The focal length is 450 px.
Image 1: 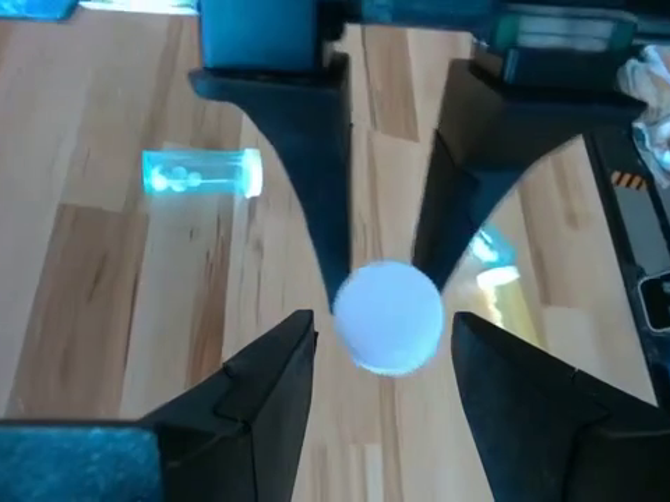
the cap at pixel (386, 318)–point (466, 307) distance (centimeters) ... 21.4
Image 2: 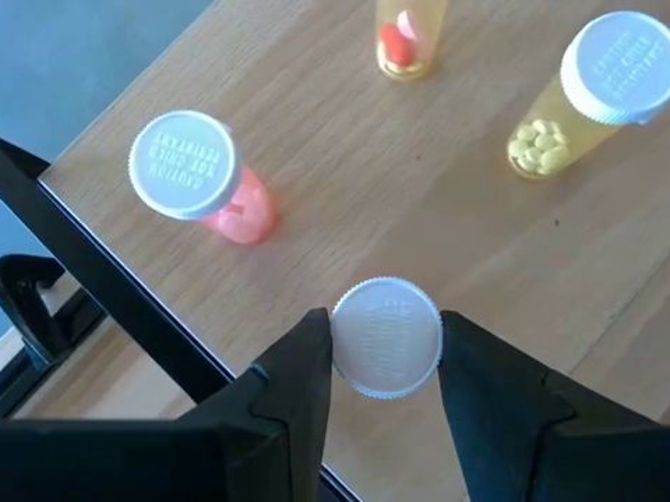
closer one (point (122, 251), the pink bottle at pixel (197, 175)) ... pink bottle at pixel (197, 175)
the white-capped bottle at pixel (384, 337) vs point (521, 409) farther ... white-capped bottle at pixel (384, 337)
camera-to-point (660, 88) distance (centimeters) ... 10.2
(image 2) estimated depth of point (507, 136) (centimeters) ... 16.6
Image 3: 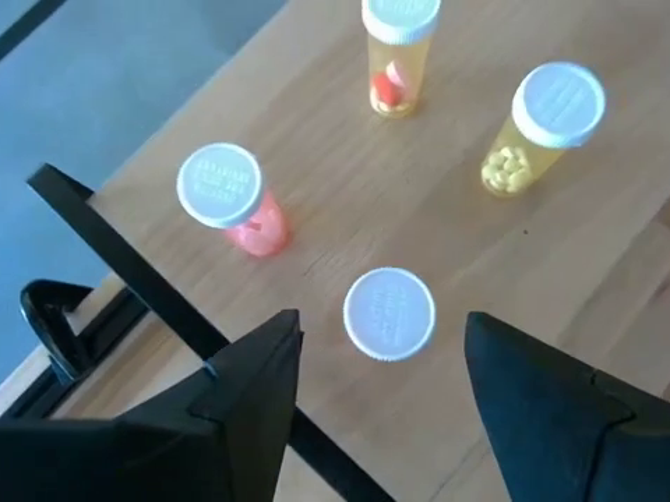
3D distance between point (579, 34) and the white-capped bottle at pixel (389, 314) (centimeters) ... 17.6
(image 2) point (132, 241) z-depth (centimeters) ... 17.2
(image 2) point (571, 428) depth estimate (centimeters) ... 5.6
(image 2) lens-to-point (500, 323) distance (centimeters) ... 15.7
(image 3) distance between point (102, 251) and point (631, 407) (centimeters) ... 16.9
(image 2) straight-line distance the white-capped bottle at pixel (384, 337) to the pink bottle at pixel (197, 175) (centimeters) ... 5.9
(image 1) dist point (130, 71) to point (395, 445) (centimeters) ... 27.2
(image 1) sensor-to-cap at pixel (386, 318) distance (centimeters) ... 10.0
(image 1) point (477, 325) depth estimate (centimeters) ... 9.5
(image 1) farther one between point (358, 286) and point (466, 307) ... point (466, 307)
